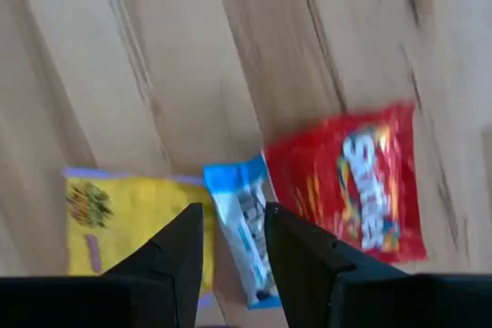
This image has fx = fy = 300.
If the yellow packet seen at (123, 219) is towed to the right on screen, is it being pulled toward the red packet seen at (350, 192)?
=> yes
If a person described the red packet seen at (350, 192) as being to the left of the yellow packet seen at (123, 219) here, did they get it right?
=> no
